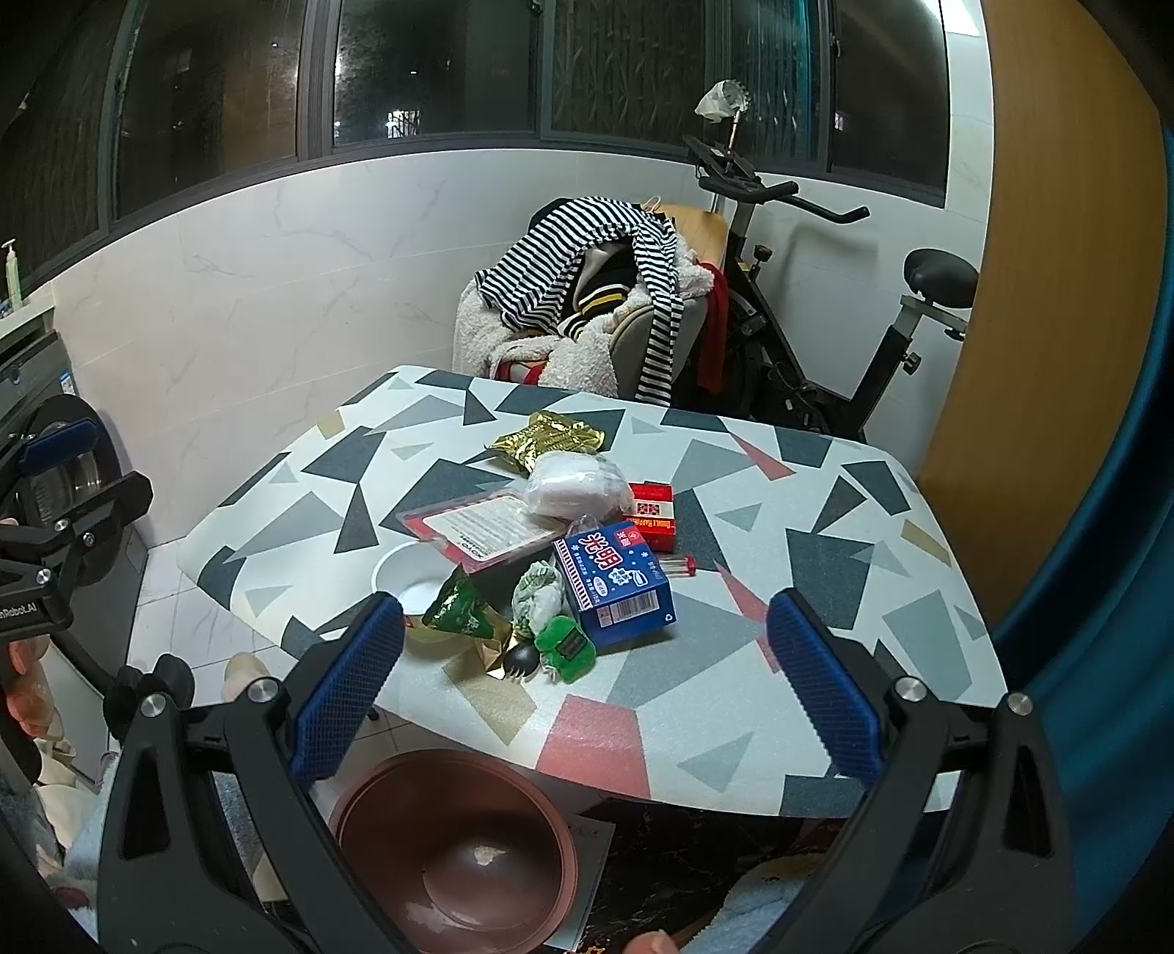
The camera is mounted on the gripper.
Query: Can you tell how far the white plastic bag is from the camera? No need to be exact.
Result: 448 mm
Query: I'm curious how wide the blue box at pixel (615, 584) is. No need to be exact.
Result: 83 mm
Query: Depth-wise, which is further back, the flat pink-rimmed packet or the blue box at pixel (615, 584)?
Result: the flat pink-rimmed packet
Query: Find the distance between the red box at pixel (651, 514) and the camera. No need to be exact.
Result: 478 mm
